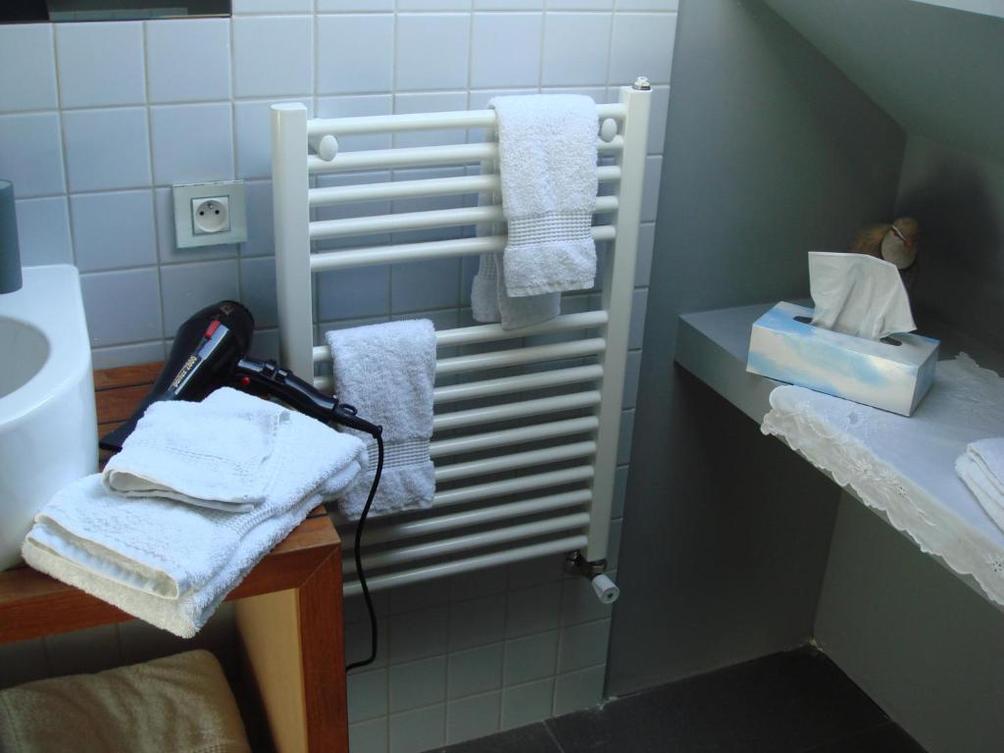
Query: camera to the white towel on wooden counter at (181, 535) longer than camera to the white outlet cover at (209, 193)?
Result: No.
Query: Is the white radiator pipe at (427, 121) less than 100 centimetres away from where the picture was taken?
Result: No.
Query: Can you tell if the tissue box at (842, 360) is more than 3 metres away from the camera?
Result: No.
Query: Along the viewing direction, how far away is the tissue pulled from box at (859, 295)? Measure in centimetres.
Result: 210.8 centimetres, roughly.
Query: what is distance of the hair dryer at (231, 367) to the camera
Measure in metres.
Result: Depth: 1.968 metres.
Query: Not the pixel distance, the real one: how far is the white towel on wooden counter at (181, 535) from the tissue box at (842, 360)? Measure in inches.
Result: Somewhere around 33.3 inches.
